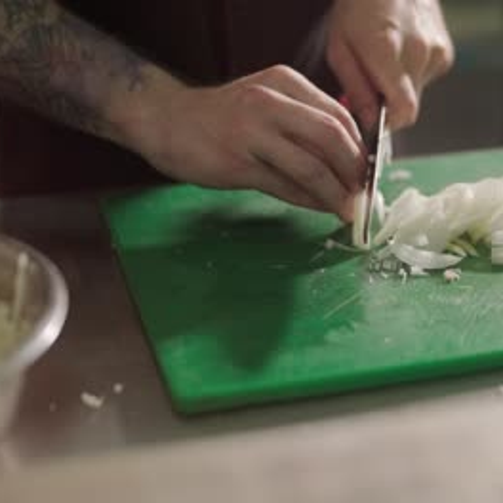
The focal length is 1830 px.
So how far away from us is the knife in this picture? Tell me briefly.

Looks like 115.3 cm.

